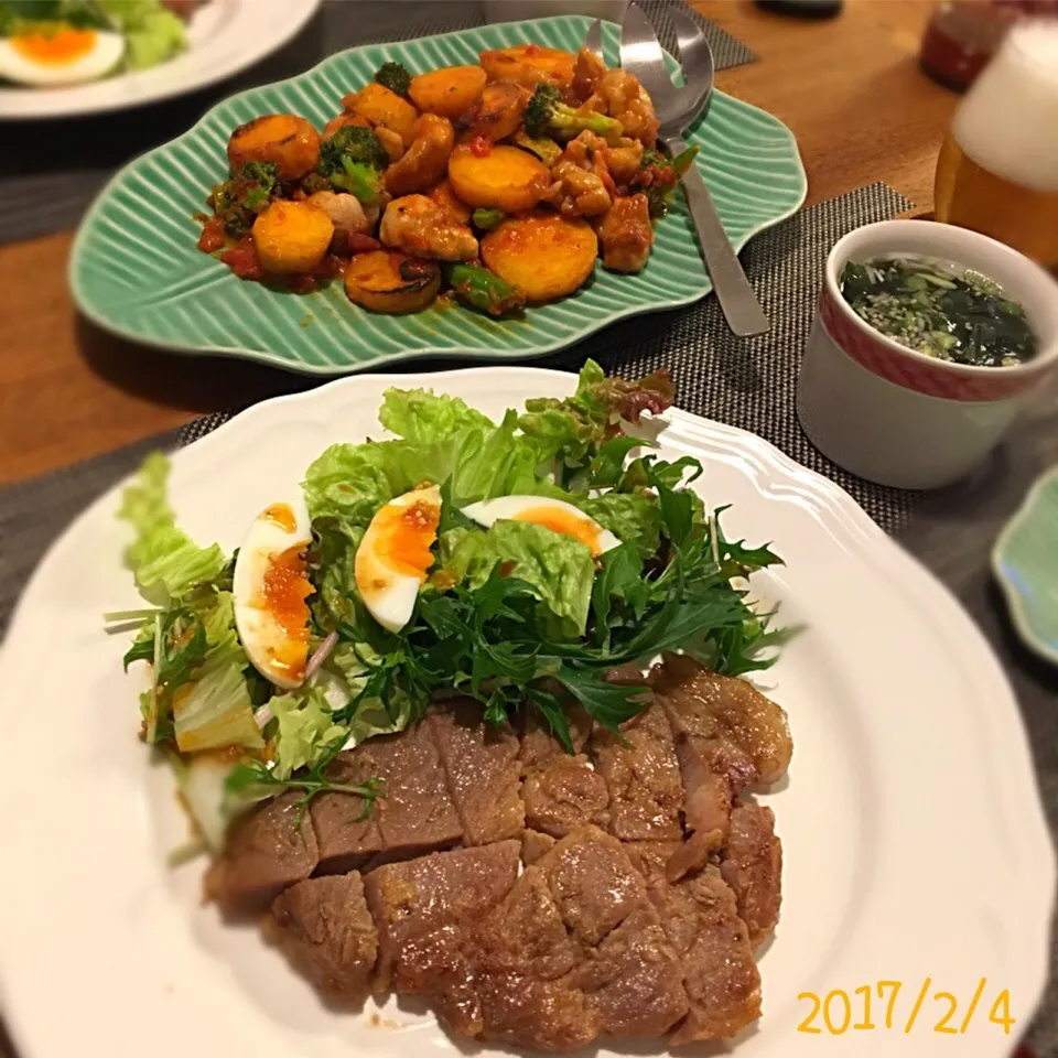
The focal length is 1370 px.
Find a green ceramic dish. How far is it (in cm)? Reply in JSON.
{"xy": [323, 324], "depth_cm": 62.3}
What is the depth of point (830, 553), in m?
0.578
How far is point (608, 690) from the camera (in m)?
0.544
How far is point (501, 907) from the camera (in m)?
0.516
